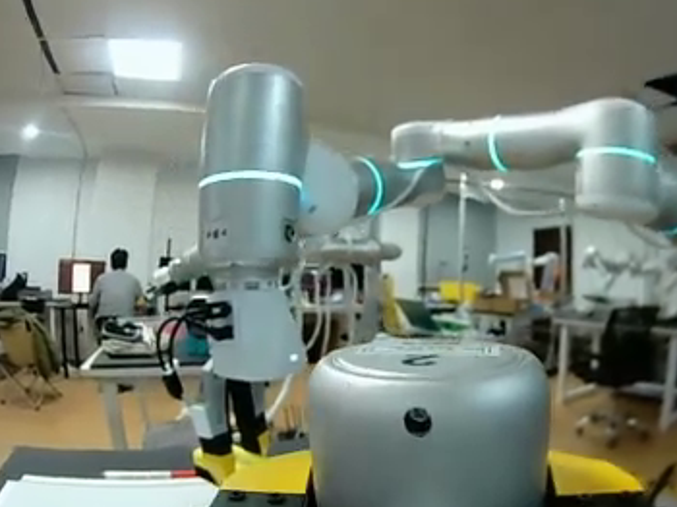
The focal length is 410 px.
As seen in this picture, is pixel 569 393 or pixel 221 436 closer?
pixel 221 436

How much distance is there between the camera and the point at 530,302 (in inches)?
157.18

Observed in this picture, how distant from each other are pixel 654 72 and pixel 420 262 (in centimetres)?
335.8

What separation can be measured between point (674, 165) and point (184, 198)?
18.629 feet

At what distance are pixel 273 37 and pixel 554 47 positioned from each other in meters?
1.90

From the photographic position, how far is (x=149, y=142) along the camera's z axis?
4.21 m

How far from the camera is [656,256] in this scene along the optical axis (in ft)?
8.47

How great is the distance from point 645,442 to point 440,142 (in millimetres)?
2407

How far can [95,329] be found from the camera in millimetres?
3422

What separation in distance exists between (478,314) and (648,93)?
2971 mm

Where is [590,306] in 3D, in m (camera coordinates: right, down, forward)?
(2.130, 0.445, 2.995)

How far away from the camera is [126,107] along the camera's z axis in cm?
333.3

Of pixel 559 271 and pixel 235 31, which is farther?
pixel 559 271

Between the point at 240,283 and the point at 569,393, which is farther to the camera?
the point at 569,393

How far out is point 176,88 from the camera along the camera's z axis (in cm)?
331.4

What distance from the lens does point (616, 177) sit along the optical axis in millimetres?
463

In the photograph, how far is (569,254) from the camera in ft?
15.94

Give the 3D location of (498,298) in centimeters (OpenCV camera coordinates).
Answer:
(173.1, 49.5, 421.3)

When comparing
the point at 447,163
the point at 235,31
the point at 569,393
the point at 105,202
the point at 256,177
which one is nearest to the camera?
the point at 256,177

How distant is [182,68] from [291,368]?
10.939ft

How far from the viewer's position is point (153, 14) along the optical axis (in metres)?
2.19

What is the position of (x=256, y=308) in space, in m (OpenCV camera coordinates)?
(-0.072, 0.046, 0.346)

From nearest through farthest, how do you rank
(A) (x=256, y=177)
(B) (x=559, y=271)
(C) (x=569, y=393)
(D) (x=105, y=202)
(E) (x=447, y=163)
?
(A) (x=256, y=177) < (E) (x=447, y=163) < (C) (x=569, y=393) < (D) (x=105, y=202) < (B) (x=559, y=271)
